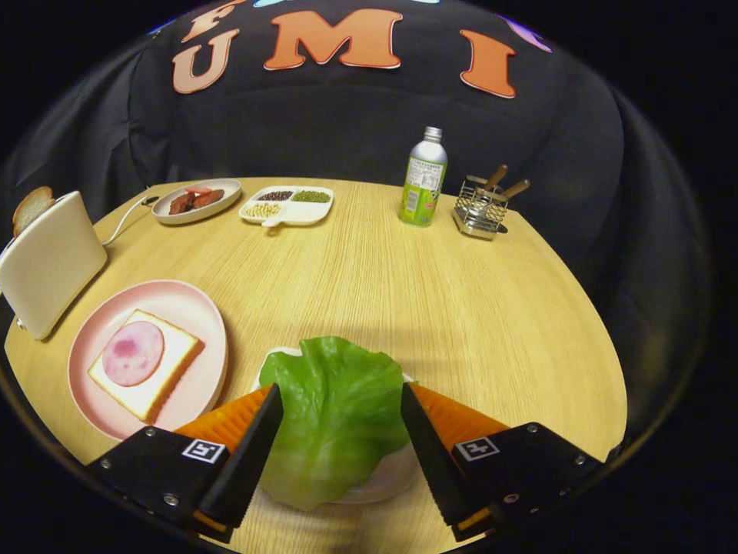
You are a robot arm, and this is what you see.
(1) Camera distance of point (425, 461)?
Solution: approximately 7.9 cm
(2) So how much further back is point (287, 175) than point (531, 295), then?
Solution: approximately 36.5 cm
(3) How distant is point (199, 294) from point (425, 461)?
Solution: approximately 24.1 cm
